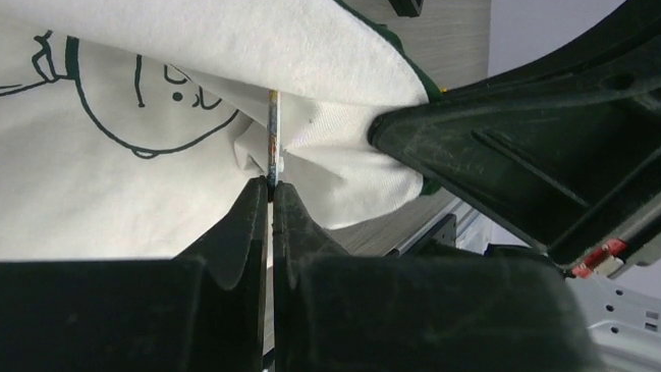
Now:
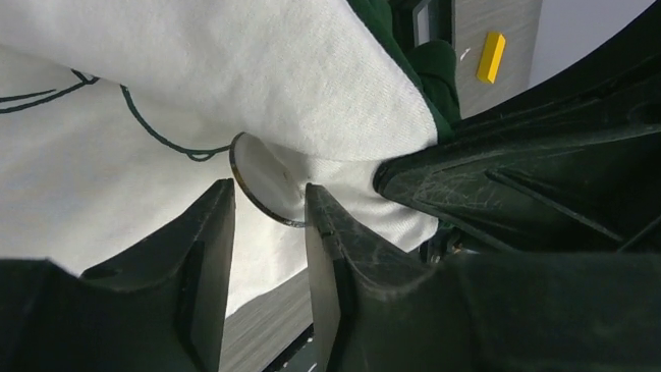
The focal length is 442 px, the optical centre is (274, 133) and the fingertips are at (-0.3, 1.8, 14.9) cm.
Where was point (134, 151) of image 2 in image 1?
[86, 142]
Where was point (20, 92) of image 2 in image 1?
out of view
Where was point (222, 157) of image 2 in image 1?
[164, 158]
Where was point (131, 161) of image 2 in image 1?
[82, 151]
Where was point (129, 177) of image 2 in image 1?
[80, 165]
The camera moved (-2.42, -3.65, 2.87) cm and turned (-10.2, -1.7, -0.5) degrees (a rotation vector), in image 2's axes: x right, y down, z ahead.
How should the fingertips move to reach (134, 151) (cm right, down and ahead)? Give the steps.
Match in image 1: (86, 142)
Lens distortion: small
Corrected for the turn = (86, 142) rotated by (10.2, 1.7, 0.5) degrees = (99, 61)
Parallax in y = 61 - 151 = -90 px
Pixels from centre = 61 - 133 = -72 px
Depth = (focal length × move down - pixels from centre × move ahead) / parallax = (442 × (-3.65) - (-72) × 2.87) / (-90) = (-1613.3 - (-206.64)) / (-90) = -1406.66 / (-90) = 15.6 cm
Right of the camera = (x - centre x) × depth / focal length = (134 - 274) × 15.6 / 442 = -4.9 cm
Down from the camera = (y - centre y) × depth / focal length = (151 - 133) × 15.6 / 442 = 0.6 cm
Offset = (right, down, depth) - fingertips = (-4.9, 0.6, 15.6) - (-0.3, 1.8, 14.9) = (-4.6, -1.2, 0.7) cm
Between the fingers? maybe
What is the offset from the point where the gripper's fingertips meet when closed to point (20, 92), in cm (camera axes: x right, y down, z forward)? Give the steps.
Match in image 1: out of view, so can't triangulate
Estimated depth ≈ 13.4 cm
Right of the camera = (x - centre x) × depth / focal length = (20 - 274) × 13.4 / 442 = -7.7 cm
Down from the camera = (y - centre y) × depth / focal length = (92 - 133) × 13.4 / 442 = -1.2 cm
Offset = (right, down, depth) - fingertips = (-7.7, -1.2, 13.4) - (-0.3, 1.8, 14.9) = (-7.4, -3.0, -1.5) cm
Between the fingers? no
